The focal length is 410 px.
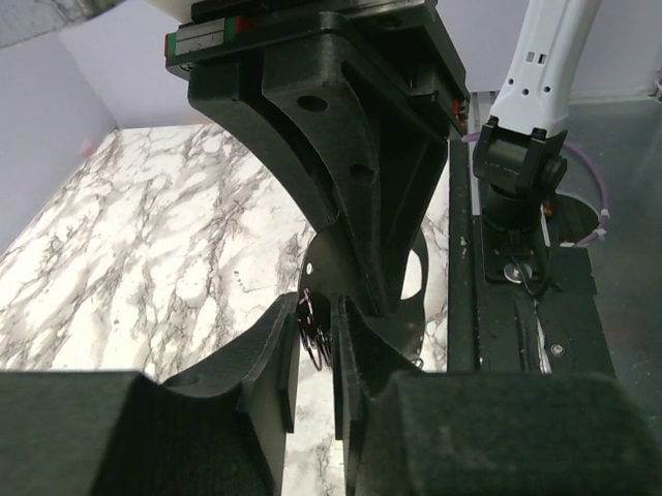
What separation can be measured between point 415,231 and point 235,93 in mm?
99

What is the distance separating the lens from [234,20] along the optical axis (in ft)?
0.35

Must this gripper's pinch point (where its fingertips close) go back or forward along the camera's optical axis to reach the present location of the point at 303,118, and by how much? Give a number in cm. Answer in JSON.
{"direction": "back", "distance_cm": 3.7}

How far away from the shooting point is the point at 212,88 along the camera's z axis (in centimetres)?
11.2

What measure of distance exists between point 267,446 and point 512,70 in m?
0.41

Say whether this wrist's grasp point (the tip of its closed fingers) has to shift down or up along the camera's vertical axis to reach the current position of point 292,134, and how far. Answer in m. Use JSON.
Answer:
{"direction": "up", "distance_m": 0.056}

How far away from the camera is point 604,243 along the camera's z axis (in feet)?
1.56

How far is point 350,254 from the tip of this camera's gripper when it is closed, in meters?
0.02

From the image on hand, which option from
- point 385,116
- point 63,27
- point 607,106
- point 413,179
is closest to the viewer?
point 63,27

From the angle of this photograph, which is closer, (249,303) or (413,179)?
(413,179)

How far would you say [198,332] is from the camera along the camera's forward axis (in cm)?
49.5

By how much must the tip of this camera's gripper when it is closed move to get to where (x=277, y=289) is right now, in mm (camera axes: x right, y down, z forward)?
(-65, 28, 367)

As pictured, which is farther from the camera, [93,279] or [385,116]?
[93,279]

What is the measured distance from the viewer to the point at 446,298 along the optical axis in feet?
1.53

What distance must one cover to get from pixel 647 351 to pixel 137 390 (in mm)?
482

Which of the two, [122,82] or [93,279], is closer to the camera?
[93,279]

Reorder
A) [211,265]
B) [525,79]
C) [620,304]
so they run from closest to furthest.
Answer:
[525,79]
[620,304]
[211,265]

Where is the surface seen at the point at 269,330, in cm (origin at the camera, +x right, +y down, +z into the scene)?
(-1.7, 2.0, 10.6)

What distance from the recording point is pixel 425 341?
436 mm

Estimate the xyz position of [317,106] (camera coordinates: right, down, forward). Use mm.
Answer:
(-5, -38, 106)

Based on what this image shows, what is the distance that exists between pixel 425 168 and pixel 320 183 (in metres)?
0.05

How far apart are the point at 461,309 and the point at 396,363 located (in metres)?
0.40

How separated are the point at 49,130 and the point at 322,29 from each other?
33.74 inches

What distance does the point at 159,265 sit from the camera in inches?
22.92

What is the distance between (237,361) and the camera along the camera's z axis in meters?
0.09

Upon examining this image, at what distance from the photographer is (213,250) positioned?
0.58m

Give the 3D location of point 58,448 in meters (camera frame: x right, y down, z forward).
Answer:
(-0.021, 0.015, 0.030)
